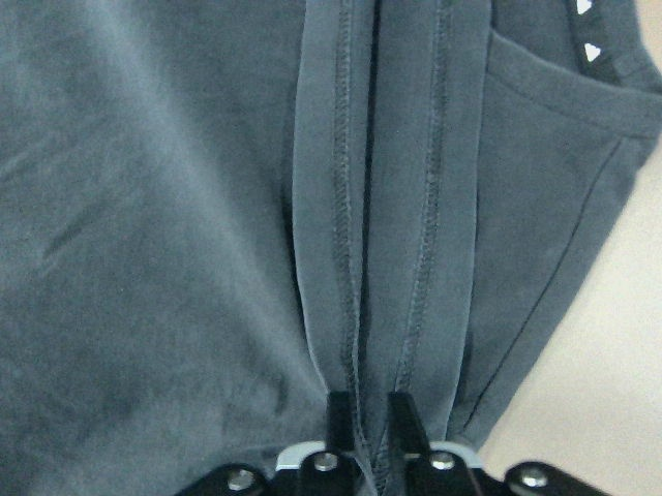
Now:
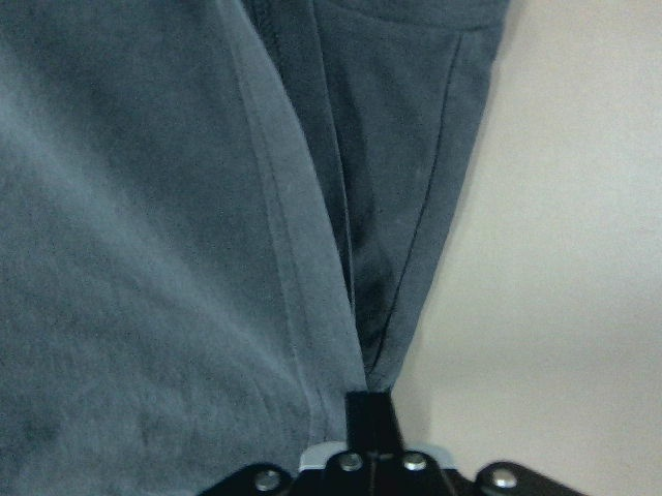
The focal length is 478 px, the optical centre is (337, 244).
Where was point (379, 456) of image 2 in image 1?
on the gripper
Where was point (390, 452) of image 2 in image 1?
on the gripper
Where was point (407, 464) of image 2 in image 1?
on the gripper
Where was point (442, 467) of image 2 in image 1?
on the gripper
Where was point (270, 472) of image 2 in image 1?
on the gripper
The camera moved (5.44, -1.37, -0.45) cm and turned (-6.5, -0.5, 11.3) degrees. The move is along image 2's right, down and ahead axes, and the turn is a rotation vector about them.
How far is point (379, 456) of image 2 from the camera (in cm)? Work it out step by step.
In image 1: it moves with the camera, so can't triangulate
Depth ≈ 11.7 cm
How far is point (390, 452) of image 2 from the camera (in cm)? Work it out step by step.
In image 1: it moves with the camera, so can't triangulate
Depth ≈ 12.0 cm
